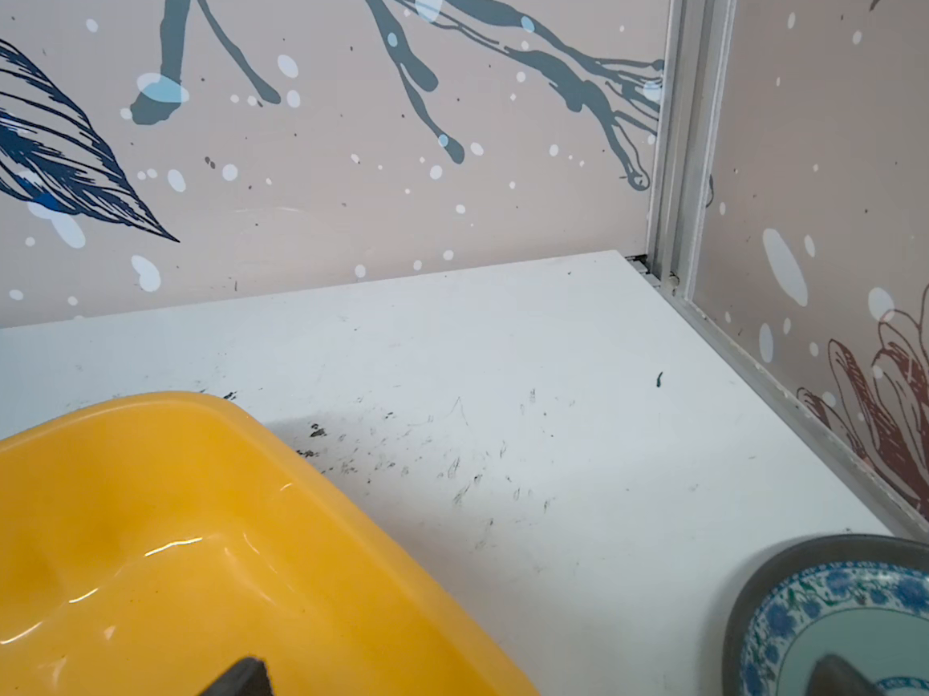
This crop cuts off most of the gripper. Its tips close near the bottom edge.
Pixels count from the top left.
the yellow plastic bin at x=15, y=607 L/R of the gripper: left
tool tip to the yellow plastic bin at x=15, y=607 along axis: 0.08 meters
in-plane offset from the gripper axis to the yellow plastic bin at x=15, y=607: left by 0.20 meters and down by 0.08 meters
